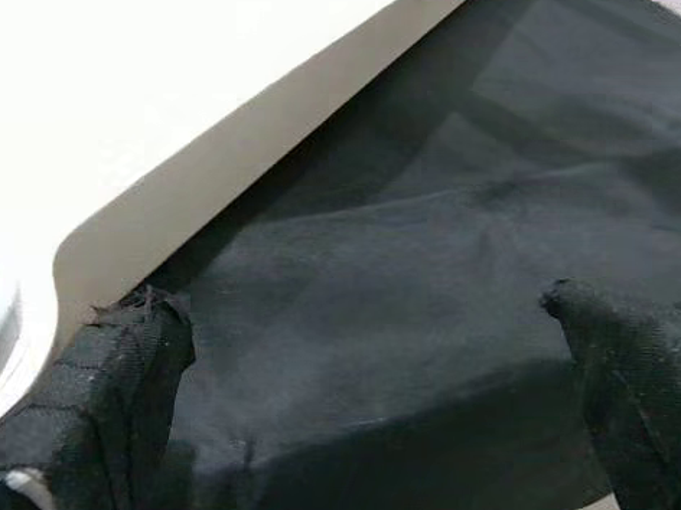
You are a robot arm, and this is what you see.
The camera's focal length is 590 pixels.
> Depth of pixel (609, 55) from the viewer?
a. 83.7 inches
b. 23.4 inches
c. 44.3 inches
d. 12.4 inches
d
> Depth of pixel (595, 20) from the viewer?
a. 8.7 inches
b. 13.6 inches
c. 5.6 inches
b
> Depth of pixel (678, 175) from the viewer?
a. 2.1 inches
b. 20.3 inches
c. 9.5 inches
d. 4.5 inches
c
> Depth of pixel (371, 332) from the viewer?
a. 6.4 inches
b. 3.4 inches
a
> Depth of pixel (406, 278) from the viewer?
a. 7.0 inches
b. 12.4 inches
a
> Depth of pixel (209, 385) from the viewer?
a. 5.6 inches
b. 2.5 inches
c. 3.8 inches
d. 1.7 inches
a
